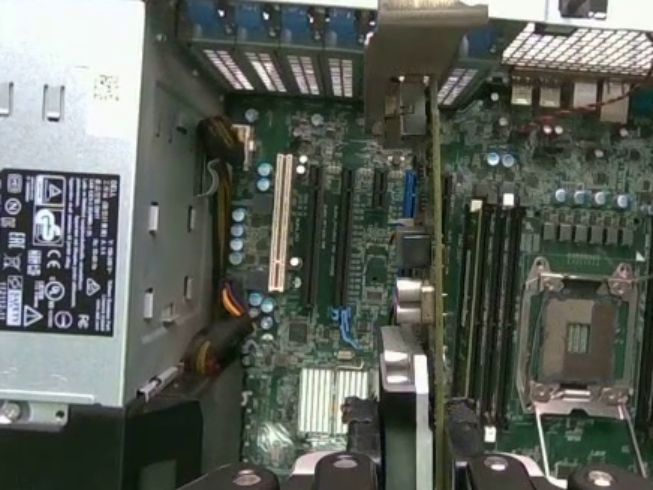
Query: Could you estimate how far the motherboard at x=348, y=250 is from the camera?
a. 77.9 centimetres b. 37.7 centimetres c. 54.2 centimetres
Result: b
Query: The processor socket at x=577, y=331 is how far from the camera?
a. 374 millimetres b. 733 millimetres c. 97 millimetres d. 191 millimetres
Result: a
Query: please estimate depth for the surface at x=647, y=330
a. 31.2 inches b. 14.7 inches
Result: b
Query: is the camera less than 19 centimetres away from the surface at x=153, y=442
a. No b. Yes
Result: a
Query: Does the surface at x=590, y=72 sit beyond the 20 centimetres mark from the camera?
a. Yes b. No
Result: a
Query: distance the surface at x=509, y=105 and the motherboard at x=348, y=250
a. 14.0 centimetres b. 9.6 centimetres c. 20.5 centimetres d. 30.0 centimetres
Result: a
